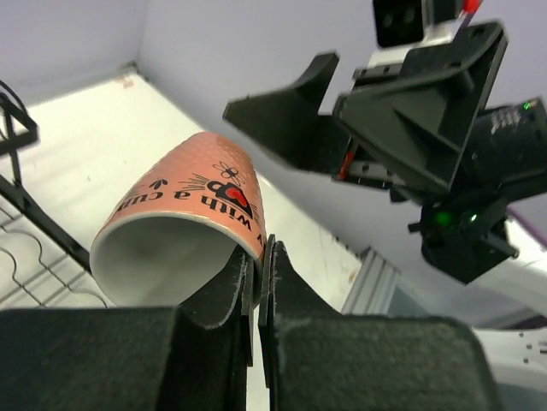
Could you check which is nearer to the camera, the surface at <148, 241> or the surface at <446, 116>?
The surface at <148, 241> is in front.
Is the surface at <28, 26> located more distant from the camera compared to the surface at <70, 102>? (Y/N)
N.
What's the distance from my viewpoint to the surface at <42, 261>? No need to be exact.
Its depth is about 18 inches.
